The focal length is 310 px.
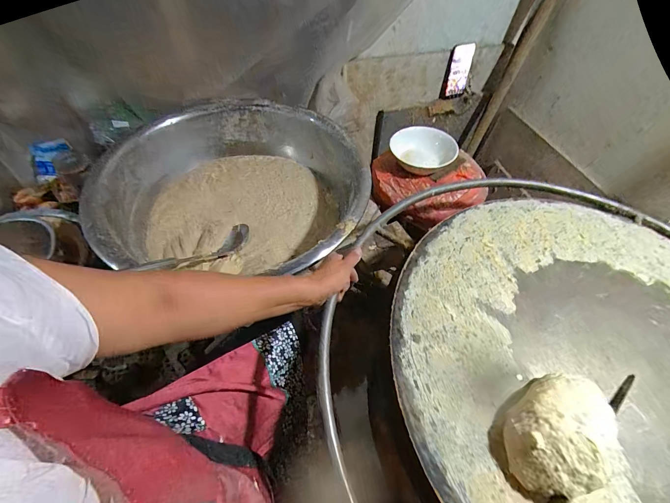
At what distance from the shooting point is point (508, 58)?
102.8 cm

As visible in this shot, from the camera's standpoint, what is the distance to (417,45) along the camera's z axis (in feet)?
3.108

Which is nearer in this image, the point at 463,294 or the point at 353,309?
the point at 463,294

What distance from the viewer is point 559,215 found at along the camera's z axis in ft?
1.980

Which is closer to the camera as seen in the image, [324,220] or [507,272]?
[507,272]

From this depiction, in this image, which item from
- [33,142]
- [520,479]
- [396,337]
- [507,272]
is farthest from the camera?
[33,142]

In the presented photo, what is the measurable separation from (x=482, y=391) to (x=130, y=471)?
0.391 meters

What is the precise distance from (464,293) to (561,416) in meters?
0.193

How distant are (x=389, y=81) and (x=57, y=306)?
1.022 m

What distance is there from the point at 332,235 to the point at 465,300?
0.264 metres

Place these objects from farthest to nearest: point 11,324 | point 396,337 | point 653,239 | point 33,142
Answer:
point 33,142 → point 653,239 → point 396,337 → point 11,324

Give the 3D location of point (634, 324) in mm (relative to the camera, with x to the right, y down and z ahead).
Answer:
(449, 110, 467)

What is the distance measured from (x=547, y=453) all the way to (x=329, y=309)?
0.996ft

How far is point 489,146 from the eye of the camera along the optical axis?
3.973ft

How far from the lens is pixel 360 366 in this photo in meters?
1.122

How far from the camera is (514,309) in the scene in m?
0.478

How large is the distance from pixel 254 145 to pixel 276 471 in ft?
2.785

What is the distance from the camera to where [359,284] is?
1.317 meters

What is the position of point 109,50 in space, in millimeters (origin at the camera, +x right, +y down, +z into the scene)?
(-494, -442, 684)

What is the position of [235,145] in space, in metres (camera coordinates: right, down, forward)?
(-0.310, -0.328, 0.964)

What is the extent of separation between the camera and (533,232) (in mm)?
576

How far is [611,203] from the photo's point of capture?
2.230 feet

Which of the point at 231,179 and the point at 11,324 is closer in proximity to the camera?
the point at 11,324
